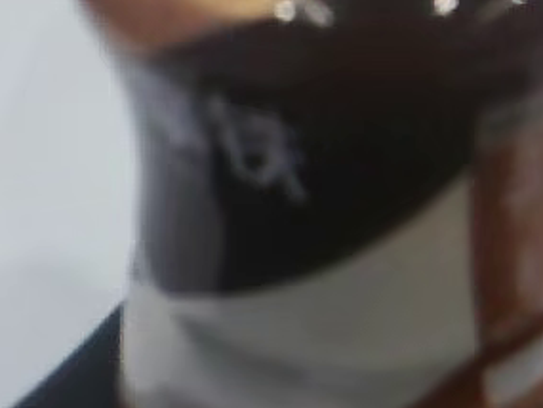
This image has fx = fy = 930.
[request] farther from camera: the point at (58, 346) or the point at (94, 197)? Reply in plain English.
[reply] The point at (94, 197) is farther.
[request] Give me the range from the camera to the point at (100, 283). Roughly is fine. Reply in plain English.
[reply] It's about 23 cm away.
[request] Is the point at (103, 258) farther from the camera than the point at (12, 63), or is it the other way around? Reply in plain English.
[reply] That would be the point at (12, 63).
[request] What distance is there between the point at (94, 105) and the point at (103, 258)? Roughly is fine. Reply in plain English.
[reply] The distance is about 6 cm.
